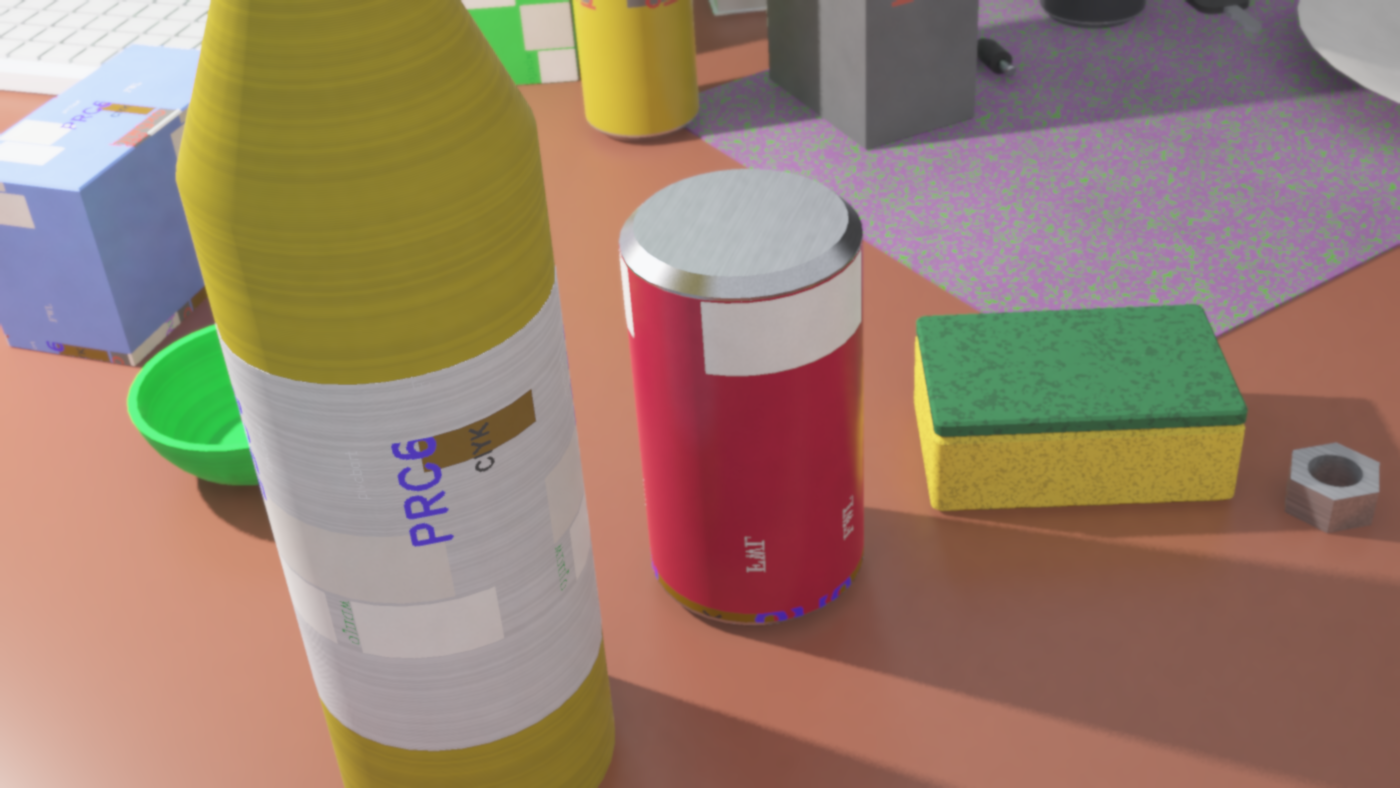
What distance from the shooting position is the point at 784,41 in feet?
2.508

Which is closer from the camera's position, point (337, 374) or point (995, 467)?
point (337, 374)

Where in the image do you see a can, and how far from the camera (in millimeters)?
[749, 391], 431 millimeters

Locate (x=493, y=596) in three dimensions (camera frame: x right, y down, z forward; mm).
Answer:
(-48, 47, 377)

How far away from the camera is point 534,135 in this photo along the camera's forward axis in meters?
0.344

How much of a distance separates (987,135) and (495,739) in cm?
42.5

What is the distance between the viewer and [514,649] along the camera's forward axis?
389 millimetres

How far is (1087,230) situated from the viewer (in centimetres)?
65.9

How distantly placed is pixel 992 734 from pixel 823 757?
4.7 cm

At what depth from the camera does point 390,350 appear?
33.2 centimetres

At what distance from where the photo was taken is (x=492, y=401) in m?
0.351

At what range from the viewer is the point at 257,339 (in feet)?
1.106

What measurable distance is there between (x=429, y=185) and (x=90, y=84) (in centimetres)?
39.0

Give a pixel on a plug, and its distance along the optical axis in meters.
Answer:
[995, 57], 0.776 meters

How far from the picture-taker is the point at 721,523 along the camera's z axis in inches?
18.10

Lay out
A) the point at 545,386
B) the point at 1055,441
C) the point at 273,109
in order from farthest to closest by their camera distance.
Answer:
the point at 1055,441 → the point at 545,386 → the point at 273,109

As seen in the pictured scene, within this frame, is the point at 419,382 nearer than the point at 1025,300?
Yes

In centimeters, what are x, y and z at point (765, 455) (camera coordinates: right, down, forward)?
(1.8, 1.7, 44.4)

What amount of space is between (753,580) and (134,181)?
0.294m
